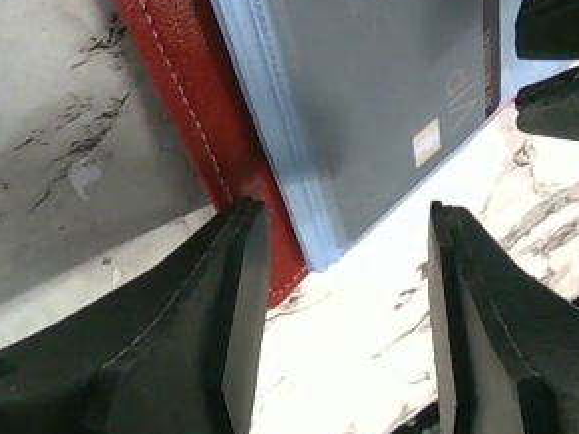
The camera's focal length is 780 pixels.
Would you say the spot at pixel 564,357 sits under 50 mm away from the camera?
No.
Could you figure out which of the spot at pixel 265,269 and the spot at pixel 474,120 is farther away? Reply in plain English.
Between the spot at pixel 265,269 and the spot at pixel 474,120, the object deeper in the scene is the spot at pixel 474,120.
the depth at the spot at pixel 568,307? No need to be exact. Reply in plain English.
The camera is separated from the spot at pixel 568,307 by 92 mm.
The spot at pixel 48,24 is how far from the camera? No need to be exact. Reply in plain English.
From the lens, the spot at pixel 48,24 is about 114 mm away.
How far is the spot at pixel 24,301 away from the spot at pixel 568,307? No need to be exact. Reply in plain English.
The spot at pixel 24,301 and the spot at pixel 568,307 sit about 96 mm from each other.
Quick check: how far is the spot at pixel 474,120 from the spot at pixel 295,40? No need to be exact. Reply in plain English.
Going straight from the spot at pixel 474,120 to the spot at pixel 295,40 covers 70 mm.
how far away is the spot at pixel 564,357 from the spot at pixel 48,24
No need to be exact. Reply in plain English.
The distance separating the spot at pixel 48,24 and the spot at pixel 564,357 is roughly 83 mm.
